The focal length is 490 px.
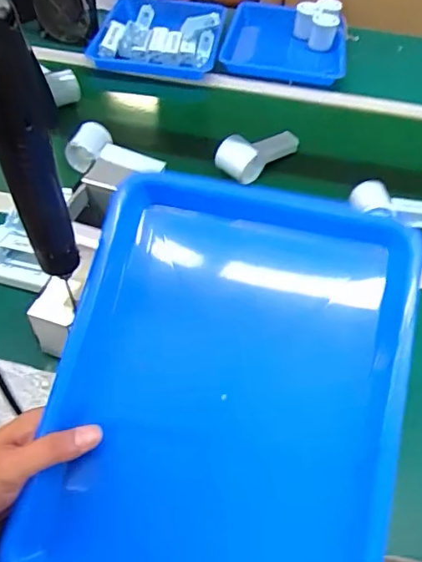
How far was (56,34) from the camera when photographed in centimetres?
109.5

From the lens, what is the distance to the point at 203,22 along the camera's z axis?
1.081 m

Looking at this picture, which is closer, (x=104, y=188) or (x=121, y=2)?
(x=104, y=188)

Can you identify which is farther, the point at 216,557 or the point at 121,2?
the point at 121,2

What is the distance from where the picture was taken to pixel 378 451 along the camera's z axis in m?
0.356

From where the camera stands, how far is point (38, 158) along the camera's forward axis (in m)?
0.322

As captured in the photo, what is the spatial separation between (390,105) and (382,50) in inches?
11.08

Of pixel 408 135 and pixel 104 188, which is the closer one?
pixel 104 188

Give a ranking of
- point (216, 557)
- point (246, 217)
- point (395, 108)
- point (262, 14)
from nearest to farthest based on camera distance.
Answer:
1. point (216, 557)
2. point (246, 217)
3. point (395, 108)
4. point (262, 14)

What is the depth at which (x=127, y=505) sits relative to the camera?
368 mm

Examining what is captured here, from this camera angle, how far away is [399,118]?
1.001m

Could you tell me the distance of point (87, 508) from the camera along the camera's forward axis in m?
0.362

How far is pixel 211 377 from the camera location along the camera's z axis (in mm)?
405

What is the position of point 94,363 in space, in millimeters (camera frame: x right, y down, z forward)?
(-94, 68, 394)

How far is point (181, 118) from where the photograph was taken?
3.493ft

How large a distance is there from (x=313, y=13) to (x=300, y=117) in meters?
0.270

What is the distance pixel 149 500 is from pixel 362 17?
1.356 metres

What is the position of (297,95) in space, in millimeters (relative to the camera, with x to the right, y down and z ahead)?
(175, -373, 1021)

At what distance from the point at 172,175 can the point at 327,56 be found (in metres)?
0.909

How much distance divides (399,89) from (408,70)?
50mm

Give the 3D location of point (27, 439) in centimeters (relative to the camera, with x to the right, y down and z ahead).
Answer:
(-13.4, 11.6, 35.0)

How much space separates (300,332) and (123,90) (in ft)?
2.518

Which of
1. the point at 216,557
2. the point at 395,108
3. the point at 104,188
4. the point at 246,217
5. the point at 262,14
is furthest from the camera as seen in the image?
the point at 262,14
